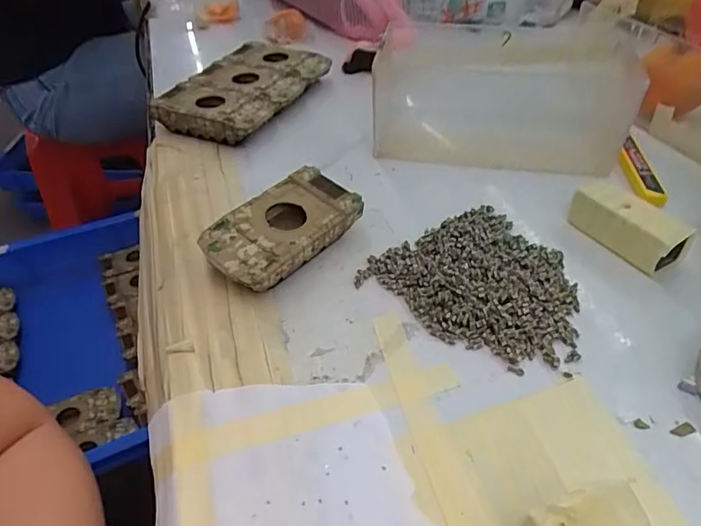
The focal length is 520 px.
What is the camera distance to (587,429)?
0.23 meters

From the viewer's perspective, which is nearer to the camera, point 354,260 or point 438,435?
point 438,435

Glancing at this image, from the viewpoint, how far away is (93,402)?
1.839ft

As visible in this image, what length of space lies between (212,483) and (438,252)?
0.574 feet

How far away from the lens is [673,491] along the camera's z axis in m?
0.21

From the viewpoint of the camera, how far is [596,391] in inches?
9.83

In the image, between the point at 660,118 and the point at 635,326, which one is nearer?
the point at 635,326

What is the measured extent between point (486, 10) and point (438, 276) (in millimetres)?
418

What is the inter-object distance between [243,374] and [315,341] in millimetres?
41

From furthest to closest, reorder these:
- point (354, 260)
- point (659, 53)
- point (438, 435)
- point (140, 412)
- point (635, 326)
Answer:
point (140, 412) → point (659, 53) → point (354, 260) → point (635, 326) → point (438, 435)

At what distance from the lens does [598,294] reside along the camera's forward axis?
0.29 meters

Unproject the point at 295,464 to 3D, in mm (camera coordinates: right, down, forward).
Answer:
(-24, 87, 224)

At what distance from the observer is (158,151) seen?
0.42 meters

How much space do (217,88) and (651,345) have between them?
37.7cm

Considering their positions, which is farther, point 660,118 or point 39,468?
point 660,118

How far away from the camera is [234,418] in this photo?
0.24m

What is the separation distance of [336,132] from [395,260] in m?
0.15

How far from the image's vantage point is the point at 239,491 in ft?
0.71

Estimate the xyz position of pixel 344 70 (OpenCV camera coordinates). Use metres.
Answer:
(-0.006, -0.185, 0.508)

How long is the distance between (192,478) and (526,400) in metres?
0.15

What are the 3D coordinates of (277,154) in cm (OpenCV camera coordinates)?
(-5.6, -8.3, 40.1)

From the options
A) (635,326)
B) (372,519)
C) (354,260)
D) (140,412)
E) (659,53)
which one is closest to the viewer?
(372,519)

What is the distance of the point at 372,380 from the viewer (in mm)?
258
